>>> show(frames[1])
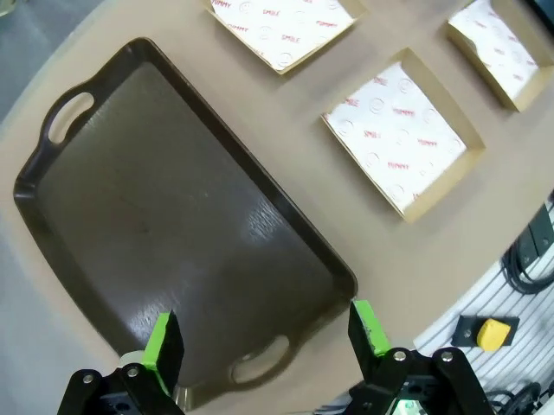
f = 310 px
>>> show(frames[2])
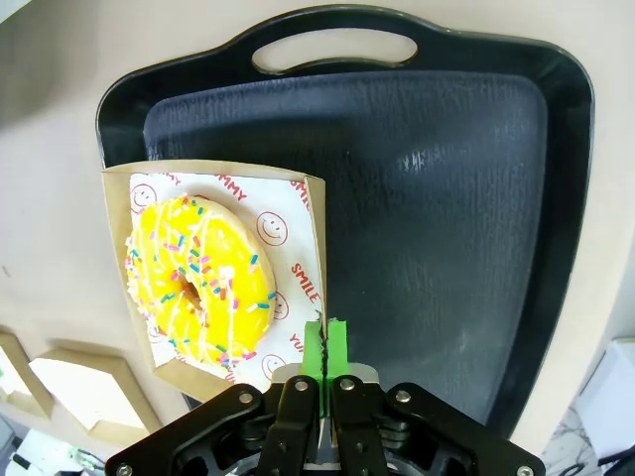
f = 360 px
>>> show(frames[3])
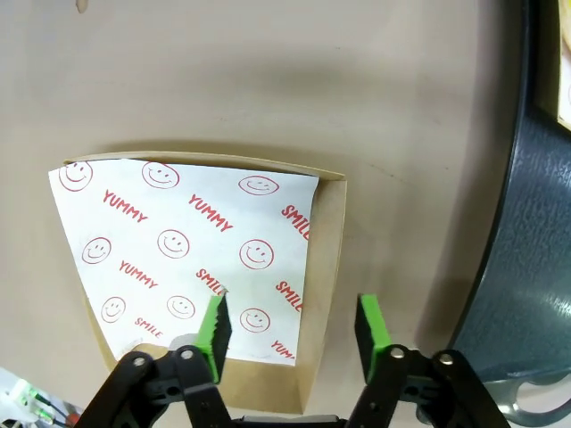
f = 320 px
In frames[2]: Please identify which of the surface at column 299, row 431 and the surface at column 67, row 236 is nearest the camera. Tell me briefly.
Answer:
Looks like the surface at column 299, row 431.
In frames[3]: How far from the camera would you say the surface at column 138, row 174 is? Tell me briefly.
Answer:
Depth: 5.1 in.
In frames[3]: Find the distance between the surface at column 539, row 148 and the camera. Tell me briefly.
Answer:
Close to 5.2 in.
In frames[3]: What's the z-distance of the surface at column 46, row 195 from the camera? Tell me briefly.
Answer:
Maybe 6.3 in.
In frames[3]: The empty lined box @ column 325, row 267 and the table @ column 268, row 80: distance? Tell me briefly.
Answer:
Close to 3.5 in.
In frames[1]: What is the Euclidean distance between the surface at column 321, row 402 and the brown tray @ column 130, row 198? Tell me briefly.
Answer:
It's about 13.6 in.
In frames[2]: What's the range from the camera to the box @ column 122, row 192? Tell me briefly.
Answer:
About 6.3 in.
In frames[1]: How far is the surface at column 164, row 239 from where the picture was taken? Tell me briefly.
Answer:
Depth: 13.4 in.
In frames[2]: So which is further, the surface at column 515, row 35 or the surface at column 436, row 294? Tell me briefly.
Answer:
The surface at column 436, row 294 is further away.
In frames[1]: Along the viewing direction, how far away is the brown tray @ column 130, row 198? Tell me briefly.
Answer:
13.4 in, roughly.
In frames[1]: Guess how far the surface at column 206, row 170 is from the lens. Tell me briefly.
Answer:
13.1 in from the camera.
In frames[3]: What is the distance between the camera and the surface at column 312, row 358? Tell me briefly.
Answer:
Looks like 6.5 in.
